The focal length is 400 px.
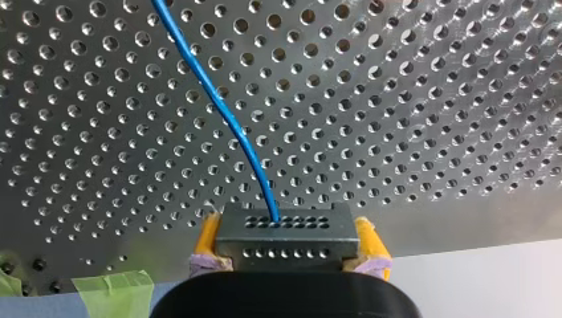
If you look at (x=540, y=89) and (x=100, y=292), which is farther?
(x=100, y=292)

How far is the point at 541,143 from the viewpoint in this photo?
294mm

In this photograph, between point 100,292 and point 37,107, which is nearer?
point 37,107

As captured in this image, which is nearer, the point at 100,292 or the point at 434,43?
the point at 434,43

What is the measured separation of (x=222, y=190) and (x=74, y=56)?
135mm

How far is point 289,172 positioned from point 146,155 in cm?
10.5

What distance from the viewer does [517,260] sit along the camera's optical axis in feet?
1.320

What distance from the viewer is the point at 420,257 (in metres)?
0.396

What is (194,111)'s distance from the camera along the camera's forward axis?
0.882ft

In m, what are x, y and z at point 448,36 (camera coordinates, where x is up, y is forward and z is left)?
(0.081, 0.242, -0.100)

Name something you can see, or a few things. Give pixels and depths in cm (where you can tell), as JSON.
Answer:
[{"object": "blue cable", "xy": [219, 100]}, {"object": "dark grey connector", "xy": [285, 235], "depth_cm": 10.5}, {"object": "perforated table", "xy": [430, 133], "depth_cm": 28.7}]

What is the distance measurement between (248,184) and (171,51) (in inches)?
4.46

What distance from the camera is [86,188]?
11.99 inches

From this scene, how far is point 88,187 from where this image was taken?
0.304 meters

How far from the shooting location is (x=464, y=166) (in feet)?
1.001

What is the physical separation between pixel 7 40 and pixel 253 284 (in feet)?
0.773

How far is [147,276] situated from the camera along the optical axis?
36.3cm

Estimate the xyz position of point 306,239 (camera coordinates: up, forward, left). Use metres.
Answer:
(-0.018, 0.104, -0.006)
